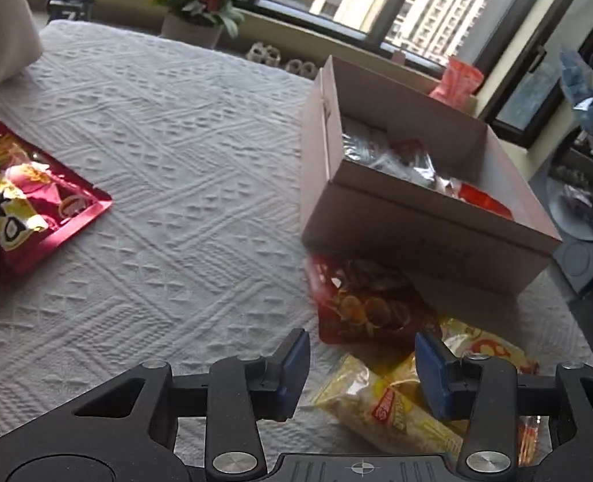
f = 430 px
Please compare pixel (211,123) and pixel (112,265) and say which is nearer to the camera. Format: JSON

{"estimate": "pixel (112,265)"}

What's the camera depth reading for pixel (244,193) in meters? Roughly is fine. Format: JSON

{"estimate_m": 0.29}

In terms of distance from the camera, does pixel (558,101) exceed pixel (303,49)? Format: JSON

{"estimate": false}

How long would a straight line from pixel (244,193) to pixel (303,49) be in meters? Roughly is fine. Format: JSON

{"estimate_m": 1.85}

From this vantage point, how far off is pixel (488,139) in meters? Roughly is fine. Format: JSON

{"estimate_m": 0.42}

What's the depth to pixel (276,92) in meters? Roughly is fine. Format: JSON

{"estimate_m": 0.43}

